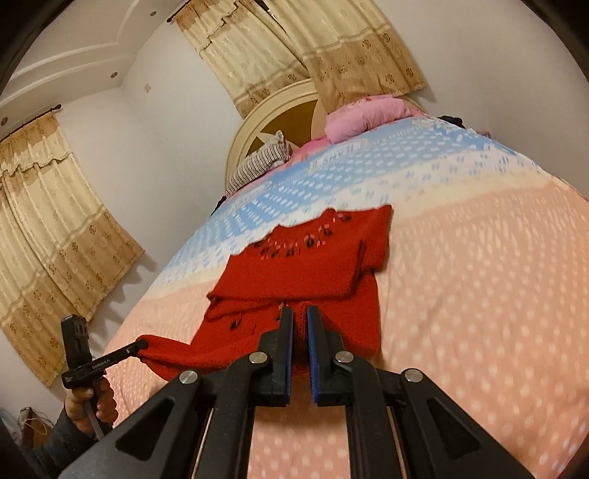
Input: In terms of distance from the camera, does point 260,392 exceed point 155,252? (Y/N)
Output: N
Input: point 283,200 vs point 402,223, which is further away
Output: Point 283,200
Input: Say which is nearer to the lens: point 253,281 or point 205,231.
Output: Point 253,281
Input: What's the as-the-crow-flies distance from point 260,392 to point 253,281 in centimetres?
Output: 36.8 centimetres
Input: In this image, is point 482,265 over 43 centimetres away from the camera? (Y/N)
Output: N
Input: What's the spatial distance between point 205,231 and point 482,265 in centimetres?
Output: 123.0 centimetres
Input: Could you tell me how far apart point 283,200 and point 402,223 really are in centimetres?
Output: 53.9 centimetres
